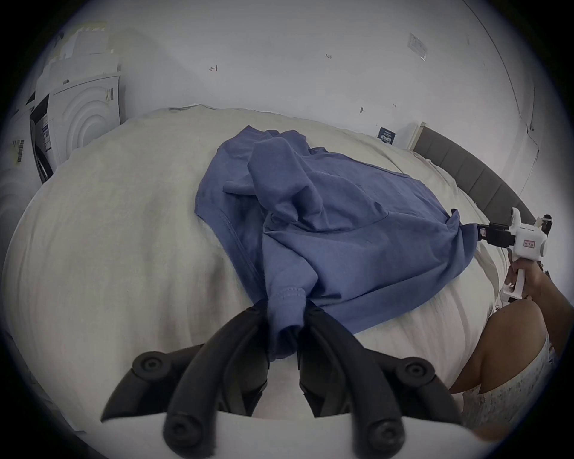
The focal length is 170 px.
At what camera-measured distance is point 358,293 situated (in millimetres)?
144

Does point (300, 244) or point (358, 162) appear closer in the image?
point (300, 244)

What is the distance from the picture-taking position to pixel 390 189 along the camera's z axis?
323 mm

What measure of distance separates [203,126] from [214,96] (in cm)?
60.6

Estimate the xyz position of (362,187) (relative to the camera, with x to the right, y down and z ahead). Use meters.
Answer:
(0.135, -0.077, 0.281)

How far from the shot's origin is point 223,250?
148 mm

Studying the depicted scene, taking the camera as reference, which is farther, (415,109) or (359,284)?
(415,109)

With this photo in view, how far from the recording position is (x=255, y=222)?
0.551 ft

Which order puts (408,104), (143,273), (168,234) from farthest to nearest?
(408,104) → (168,234) → (143,273)

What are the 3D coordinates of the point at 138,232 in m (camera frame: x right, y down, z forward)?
(-0.155, 0.002, 0.133)

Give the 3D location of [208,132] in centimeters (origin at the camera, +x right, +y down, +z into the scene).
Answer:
(-19.7, -24.4, 35.1)

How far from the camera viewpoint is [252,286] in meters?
0.13

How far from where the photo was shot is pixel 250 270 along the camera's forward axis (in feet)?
0.45

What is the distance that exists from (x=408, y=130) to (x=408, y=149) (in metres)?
0.17

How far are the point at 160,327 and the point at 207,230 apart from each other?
0.10 meters

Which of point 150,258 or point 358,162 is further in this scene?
point 358,162

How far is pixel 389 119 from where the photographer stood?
0.97 m

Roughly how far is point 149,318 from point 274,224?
0.442 ft

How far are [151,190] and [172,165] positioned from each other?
0.07m

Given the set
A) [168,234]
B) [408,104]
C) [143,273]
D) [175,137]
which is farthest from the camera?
[408,104]

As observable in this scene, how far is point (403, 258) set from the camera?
0.18m

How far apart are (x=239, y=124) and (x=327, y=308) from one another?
1.779ft

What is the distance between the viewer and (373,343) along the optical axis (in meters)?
0.12
